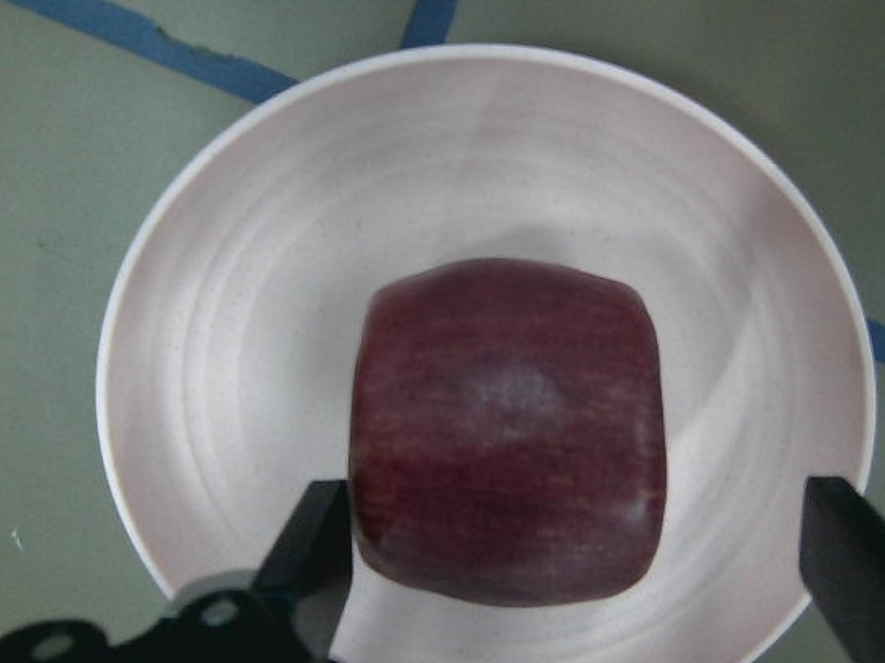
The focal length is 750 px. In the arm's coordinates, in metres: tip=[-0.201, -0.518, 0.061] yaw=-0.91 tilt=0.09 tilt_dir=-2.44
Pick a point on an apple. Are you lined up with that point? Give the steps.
Apple: at (508, 450)
Where the gripper would land: (572, 500)
Error right in the image ≈ -0.012 m
Error up in the image ≈ 0.022 m
Image right, in the arm's axes = (cos(yaw), sin(yaw)) = (cos(-0.91), sin(-0.91)) = (0.614, -0.790)
Image up, in the arm's axes = (-sin(yaw), cos(yaw)) = (0.790, 0.614)
Move = error right × image right + error up × image up = -0.012 × (0.614, -0.790) + 0.022 × (0.790, 0.614) = (0.010, 0.023) m
Goal = tip + move = (-0.201, -0.518) + (0.010, 0.023) = (-0.191, -0.495) m
Length of the move = √(0.010² + 0.023²) = 0.025 m
Lined up (within 0.02 m)? 0.025 ≥ 0.02, so no
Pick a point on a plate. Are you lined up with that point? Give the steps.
Plate: at (400, 164)
Where the gripper would land: (572, 500)
Error right in the image ≈ -0.040 m
Error up in the image ≈ 0.066 m
Image right, in the arm's axes = (cos(yaw), sin(yaw)) = (cos(-0.91), sin(-0.91)) = (0.614, -0.790)
Image up, in the arm's axes = (-sin(yaw), cos(yaw)) = (0.790, 0.614)
Move = error right × image right + error up × image up = -0.040 × (0.614, -0.790) + 0.066 × (0.790, 0.614) = (0.028, 0.072) m
Goal = tip + move = (-0.201, -0.518) + (0.028, 0.072) = (-0.173, -0.446) m
Length of the move = √(0.028² + 0.072²) = 0.077 m
Lined up (within 0.02 m)? 0.077 ≥ 0.02, so no
